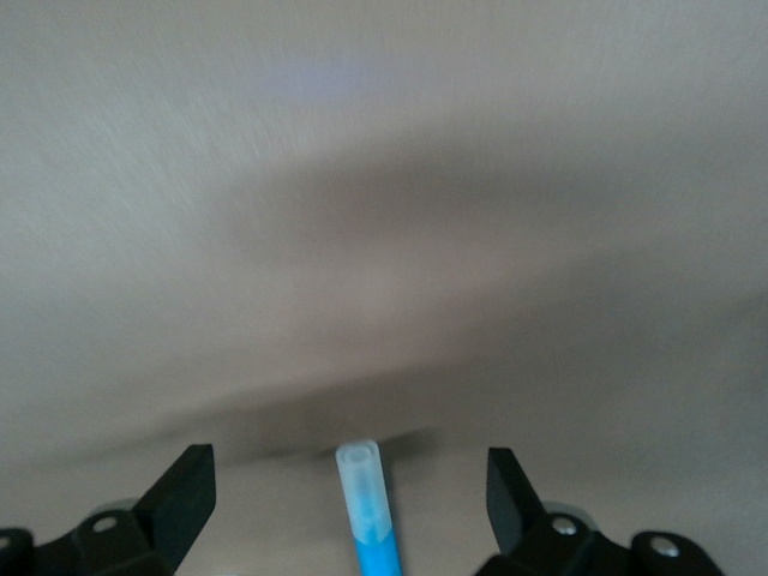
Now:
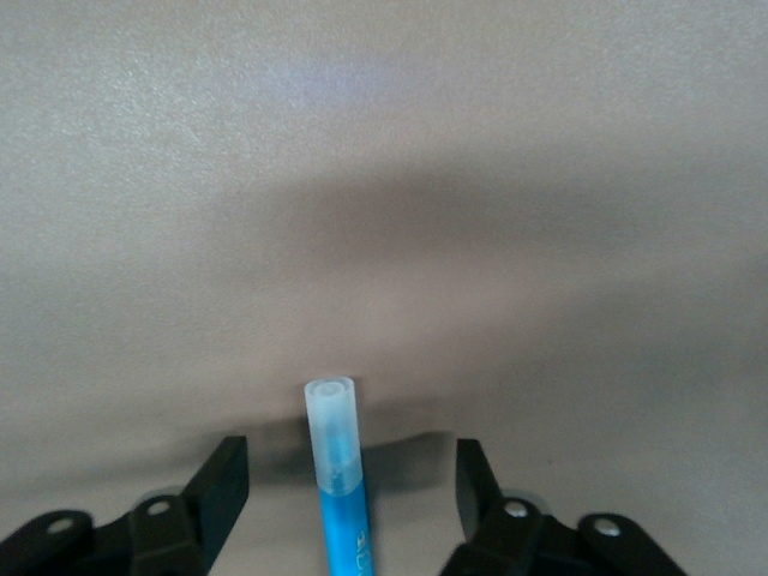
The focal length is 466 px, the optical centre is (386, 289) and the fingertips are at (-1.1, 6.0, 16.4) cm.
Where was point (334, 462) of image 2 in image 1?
[366, 517]
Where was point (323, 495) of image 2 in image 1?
[358, 543]
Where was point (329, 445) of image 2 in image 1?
[361, 503]
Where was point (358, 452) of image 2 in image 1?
[386, 504]
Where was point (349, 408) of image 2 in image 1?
[377, 469]
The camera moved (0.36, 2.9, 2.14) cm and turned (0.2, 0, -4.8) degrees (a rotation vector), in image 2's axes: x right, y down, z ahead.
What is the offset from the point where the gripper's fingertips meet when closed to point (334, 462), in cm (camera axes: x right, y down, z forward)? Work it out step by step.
Same point in image 1: (366, 517)
Lens distortion: small
Without the rotation = (366, 517) rotated by (-0.2, 0, 4.8) degrees = (347, 517)
Parallax in y = 517 − 462 = 55 px
Pixels from centre = 517 − 289 = 228 px
Depth = (focal length × move down − pixels from centre × move ahead) ÷ parallax = (466 × 2.9 − 228 × 2.14) ÷ 55 = (1351.4 − 487.92) ÷ 55 = 863.48 ÷ 55 = 15.7 cm
Right of the camera = (x − centre x) × depth ÷ focal length = (334 − 386) × 15.7 ÷ 466 = -1.8 cm
Down from the camera = (y − centre y) × depth ÷ focal length = (462 − 289) × 15.7 ÷ 466 = 5.8 cm
From the fingertips = (right, down, depth) − fingertips = (-1.8, 5.8, 15.7) − (-1.1, 6.0, 16.4) = (-0.7, -0.2, -0.7) cm
Between the fingers? yes
